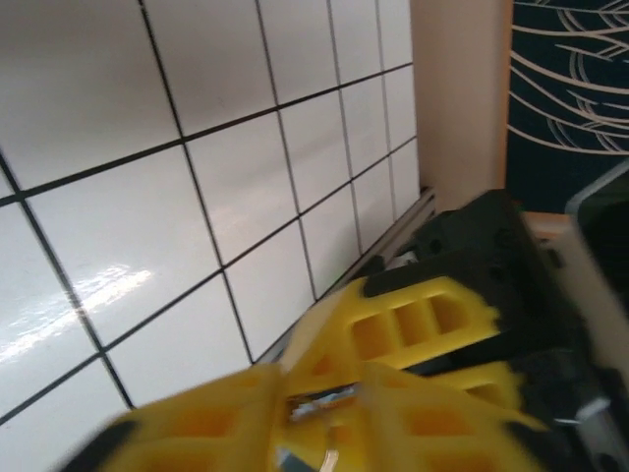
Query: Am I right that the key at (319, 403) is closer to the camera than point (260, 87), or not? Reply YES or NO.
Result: YES
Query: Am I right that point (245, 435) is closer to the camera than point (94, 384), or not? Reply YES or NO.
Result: YES
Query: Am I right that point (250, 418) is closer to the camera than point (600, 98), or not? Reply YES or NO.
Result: YES
